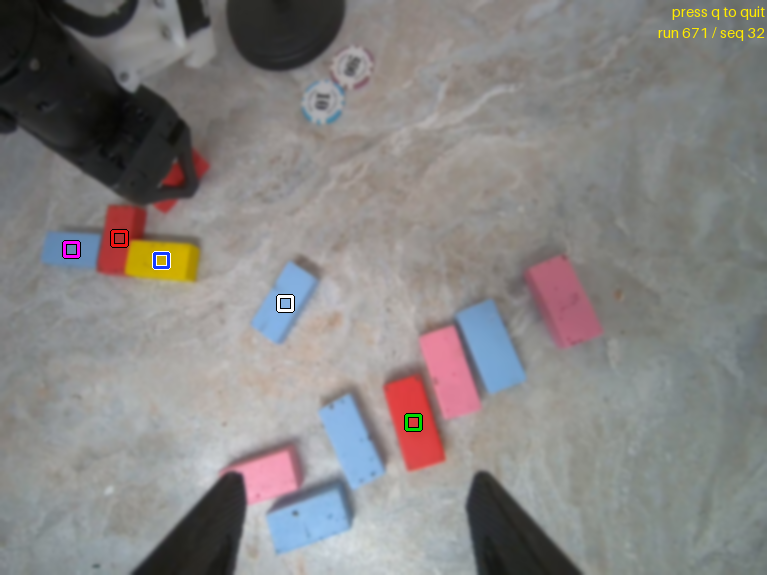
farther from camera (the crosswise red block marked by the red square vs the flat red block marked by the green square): the crosswise red block
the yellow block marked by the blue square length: 0.06 m
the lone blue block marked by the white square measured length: 0.06 m
